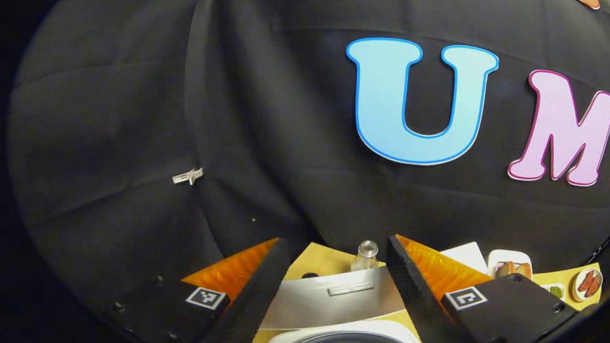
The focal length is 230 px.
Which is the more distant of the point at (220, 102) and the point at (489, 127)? The point at (220, 102).
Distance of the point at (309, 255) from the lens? 24.2 inches.
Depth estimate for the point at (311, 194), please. 23.1 inches.
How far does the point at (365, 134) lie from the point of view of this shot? 18.6 inches.
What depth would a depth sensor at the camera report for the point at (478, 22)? 9.9 inches.
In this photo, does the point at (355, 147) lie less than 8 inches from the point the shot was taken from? No.
